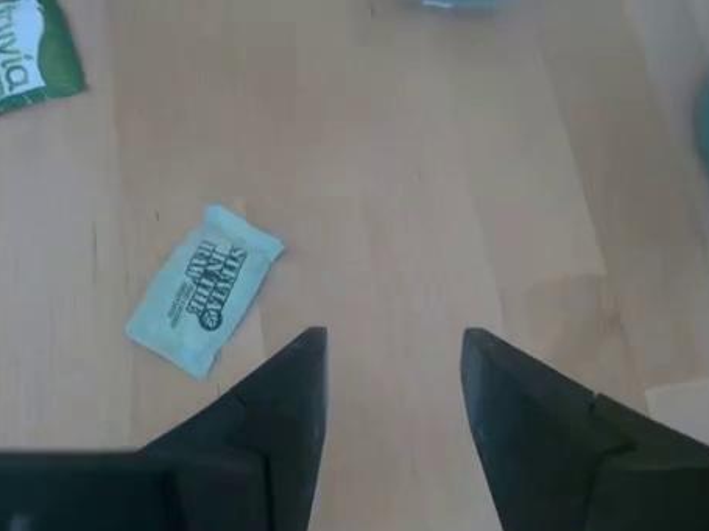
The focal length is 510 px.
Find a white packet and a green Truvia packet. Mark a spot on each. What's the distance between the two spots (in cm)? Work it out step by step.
White packet: pixel (204, 290), depth ~ 18.6 cm
Green Truvia packet: pixel (24, 55), depth ~ 20.3 cm
Difference across the image ~ 12.3 cm
Depth difference = 20.3 - 18.6 = 1.7 cm
Straight-line distance = sqrt(difference across the image**2 + depth difference**2) = sqrt(12.3**2 + 1.7**2) = 12.4 cm
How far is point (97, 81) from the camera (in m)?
0.206
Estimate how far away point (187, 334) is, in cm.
18.2
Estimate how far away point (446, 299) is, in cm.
19.5
